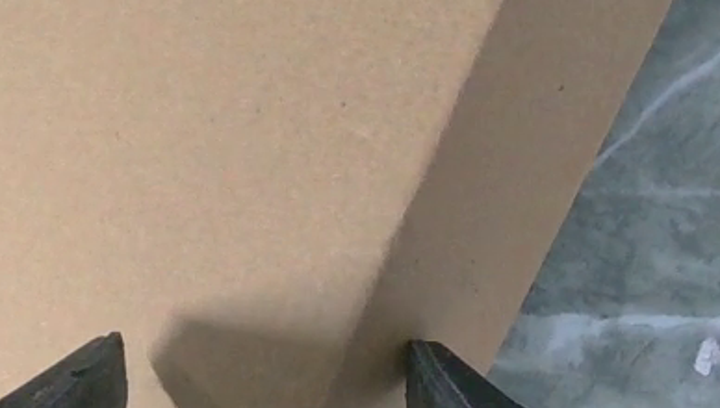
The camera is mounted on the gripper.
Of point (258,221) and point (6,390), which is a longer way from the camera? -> point (6,390)
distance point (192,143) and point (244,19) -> 2.5 centimeters
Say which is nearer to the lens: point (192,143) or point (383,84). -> point (383,84)
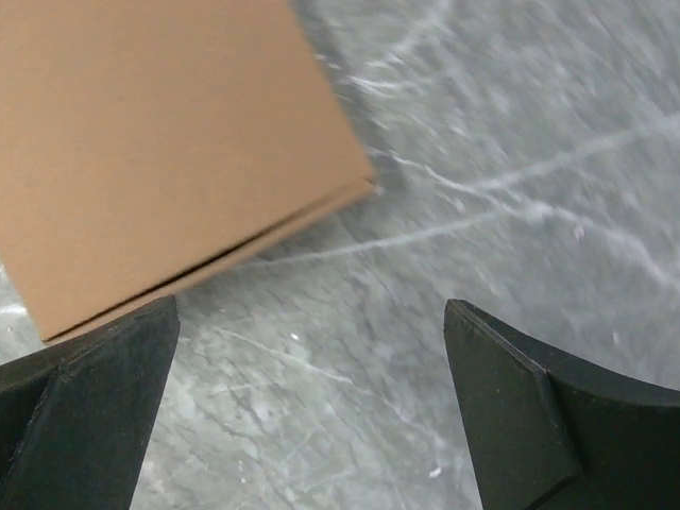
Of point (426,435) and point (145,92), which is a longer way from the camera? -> point (426,435)
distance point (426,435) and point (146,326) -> 23.3 centimeters
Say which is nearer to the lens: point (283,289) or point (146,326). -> point (146,326)
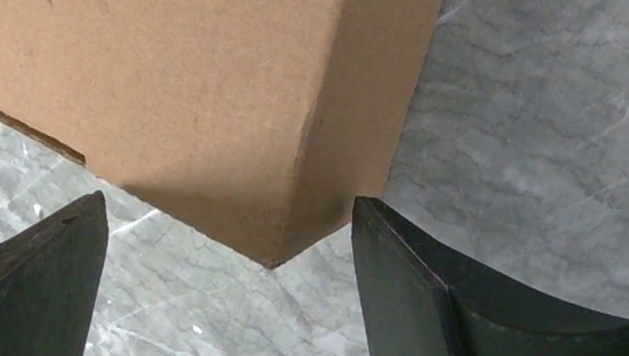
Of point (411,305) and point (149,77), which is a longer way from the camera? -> point (149,77)
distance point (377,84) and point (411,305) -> 6.0 centimeters
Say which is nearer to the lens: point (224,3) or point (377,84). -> point (224,3)
